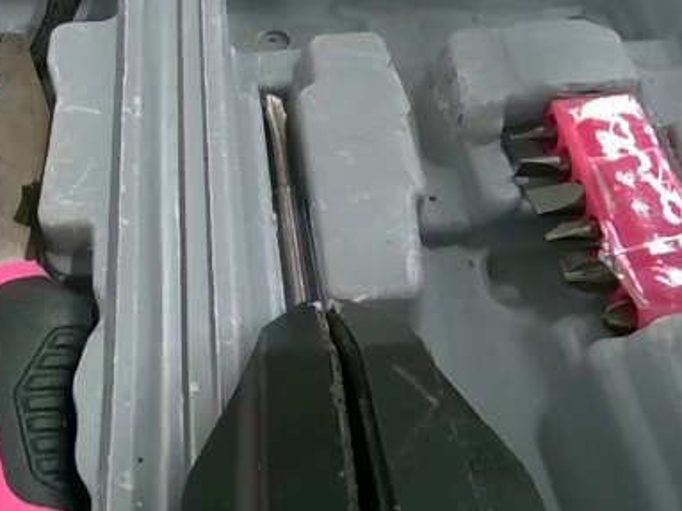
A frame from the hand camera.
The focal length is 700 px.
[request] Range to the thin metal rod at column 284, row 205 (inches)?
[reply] Around 4.8 inches.
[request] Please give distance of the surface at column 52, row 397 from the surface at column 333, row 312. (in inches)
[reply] roughly 1.7 inches
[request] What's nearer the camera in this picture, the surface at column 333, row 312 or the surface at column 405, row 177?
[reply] The nearer one is the surface at column 333, row 312.
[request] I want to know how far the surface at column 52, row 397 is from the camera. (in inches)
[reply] Roughly 3.8 inches from the viewpoint.
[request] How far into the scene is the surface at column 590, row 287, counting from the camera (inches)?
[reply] Around 4.6 inches.
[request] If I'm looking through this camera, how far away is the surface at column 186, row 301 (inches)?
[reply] I'd estimate 4.2 inches.
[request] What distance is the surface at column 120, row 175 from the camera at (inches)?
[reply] The surface at column 120, row 175 sits about 4.6 inches away.
